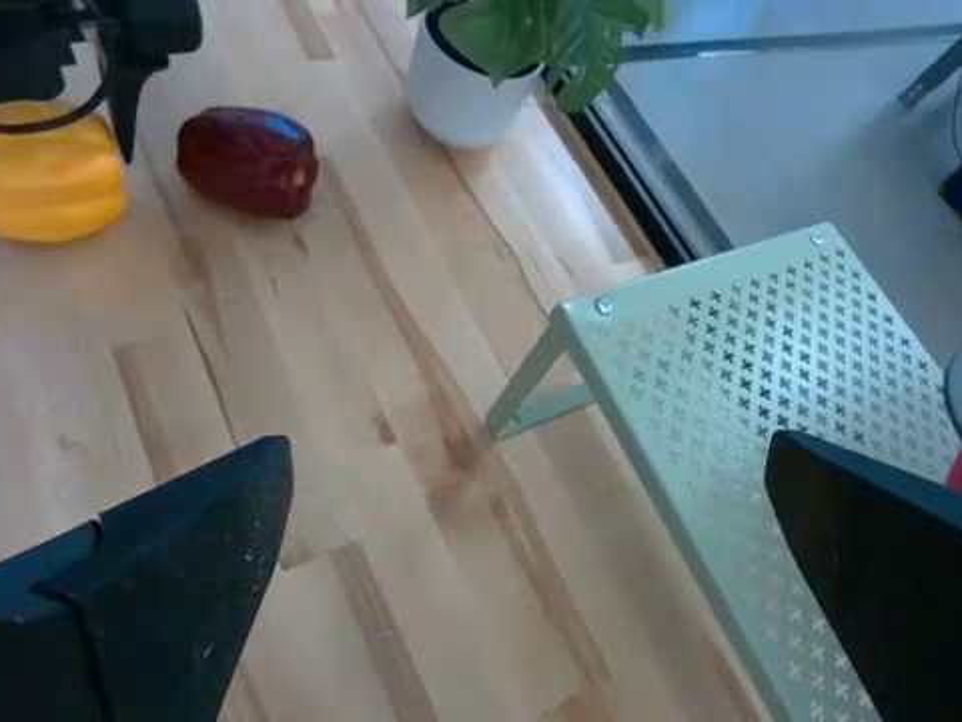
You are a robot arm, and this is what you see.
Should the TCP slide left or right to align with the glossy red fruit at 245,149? Left.
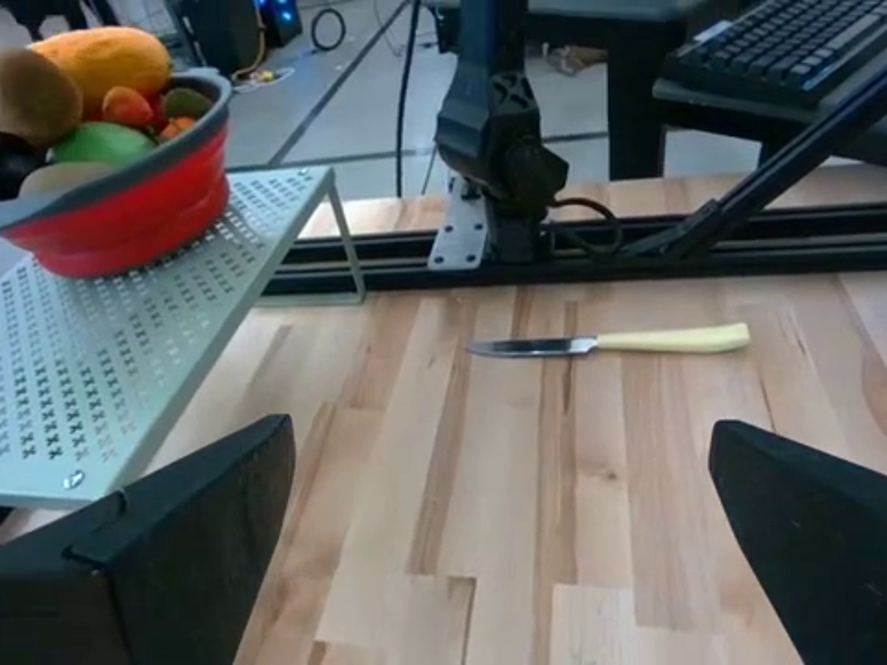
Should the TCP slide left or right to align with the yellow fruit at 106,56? Left.
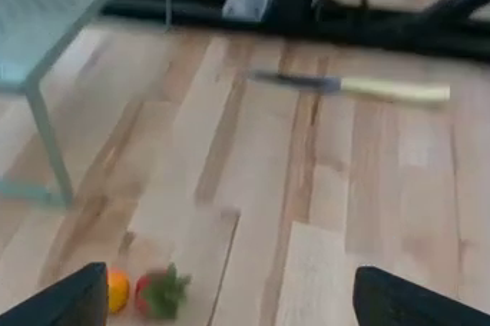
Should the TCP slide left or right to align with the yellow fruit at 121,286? Left.
